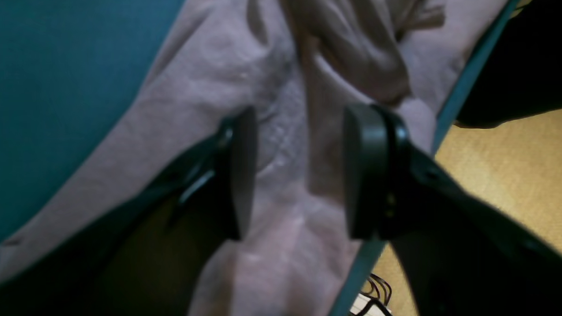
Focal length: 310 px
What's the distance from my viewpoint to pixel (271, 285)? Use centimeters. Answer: Roughly 17.6 centimeters.
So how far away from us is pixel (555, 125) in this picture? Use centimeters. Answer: Roughly 124.0 centimeters.
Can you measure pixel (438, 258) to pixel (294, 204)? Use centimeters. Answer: Roughly 11.3 centimeters.
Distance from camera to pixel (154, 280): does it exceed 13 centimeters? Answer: No.
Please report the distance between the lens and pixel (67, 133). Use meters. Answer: Roughly 0.173 meters.
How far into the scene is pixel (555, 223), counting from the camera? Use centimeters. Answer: Roughly 118.2 centimeters.
